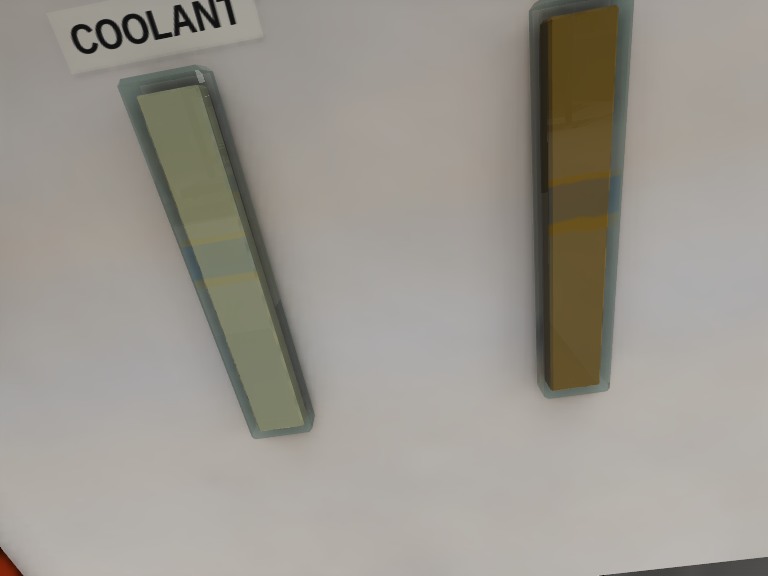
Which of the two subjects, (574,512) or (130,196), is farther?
(574,512)

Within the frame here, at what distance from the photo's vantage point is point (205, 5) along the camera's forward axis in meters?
0.151

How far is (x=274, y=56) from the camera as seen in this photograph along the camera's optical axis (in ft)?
0.519

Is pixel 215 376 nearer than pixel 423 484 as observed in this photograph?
Yes

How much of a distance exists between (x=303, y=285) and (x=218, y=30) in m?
0.105

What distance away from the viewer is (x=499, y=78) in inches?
6.38

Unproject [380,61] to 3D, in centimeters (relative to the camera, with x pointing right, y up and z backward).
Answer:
(-0.1, 8.6, -15.9)

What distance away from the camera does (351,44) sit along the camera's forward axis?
0.515 feet

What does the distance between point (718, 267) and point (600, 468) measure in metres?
0.129

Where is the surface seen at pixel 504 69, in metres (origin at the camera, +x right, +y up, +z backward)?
(0.046, 0.083, -0.161)

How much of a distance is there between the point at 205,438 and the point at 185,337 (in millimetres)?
65

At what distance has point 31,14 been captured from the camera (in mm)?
152

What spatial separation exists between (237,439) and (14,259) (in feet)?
0.449

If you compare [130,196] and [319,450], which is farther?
[319,450]

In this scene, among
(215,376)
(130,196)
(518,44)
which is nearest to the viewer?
(518,44)

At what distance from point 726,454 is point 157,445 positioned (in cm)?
32.4

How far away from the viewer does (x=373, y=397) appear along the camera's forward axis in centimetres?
22.3

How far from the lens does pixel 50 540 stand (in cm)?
26.7

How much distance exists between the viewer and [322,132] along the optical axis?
0.169 meters

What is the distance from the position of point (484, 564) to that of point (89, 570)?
0.860 ft

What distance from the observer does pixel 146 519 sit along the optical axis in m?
0.260

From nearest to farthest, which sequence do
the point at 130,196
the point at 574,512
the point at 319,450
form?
the point at 130,196 → the point at 319,450 → the point at 574,512

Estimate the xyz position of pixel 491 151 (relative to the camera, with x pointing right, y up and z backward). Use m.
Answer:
(0.044, 0.056, -0.173)
